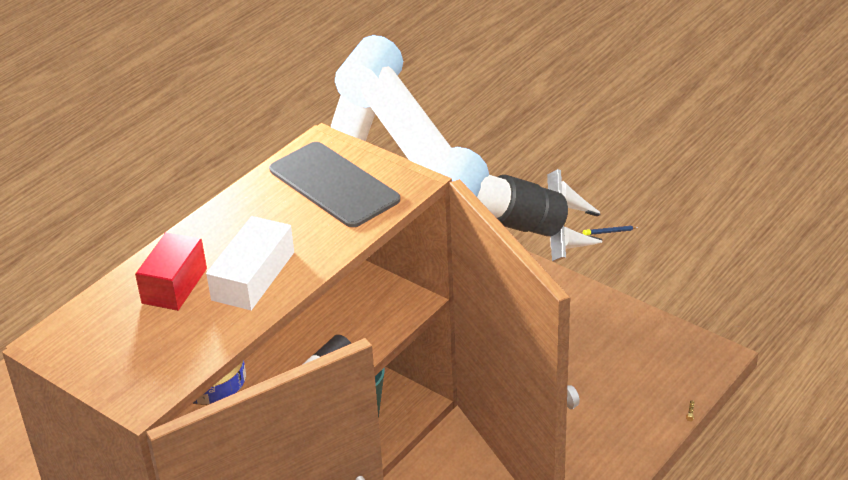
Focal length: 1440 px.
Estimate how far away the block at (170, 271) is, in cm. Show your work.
True size ~ 8.4 cm
Endpoints: (148, 304), (193, 237)
Size in the image = sqrt((193 - 148)**2 + (304 - 237)**2) = 81 px
Distance from the camera = focal length * true size / size in the image = 1440 * 8.4 / 81 = 149.3 cm
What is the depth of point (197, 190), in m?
3.51
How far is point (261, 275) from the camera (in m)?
1.50
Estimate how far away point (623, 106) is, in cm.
371.7
